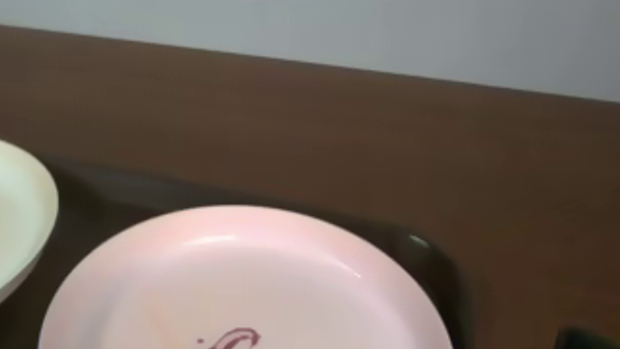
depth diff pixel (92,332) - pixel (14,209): -0.07m
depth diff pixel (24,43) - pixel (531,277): 0.20m
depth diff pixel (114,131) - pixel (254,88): -0.09m
